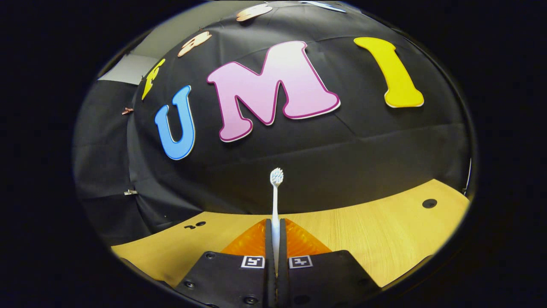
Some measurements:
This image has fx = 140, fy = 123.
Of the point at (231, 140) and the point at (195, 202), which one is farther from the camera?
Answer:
The point at (195, 202)
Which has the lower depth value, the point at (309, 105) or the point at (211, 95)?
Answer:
The point at (309, 105)
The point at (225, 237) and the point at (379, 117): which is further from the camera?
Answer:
The point at (225, 237)
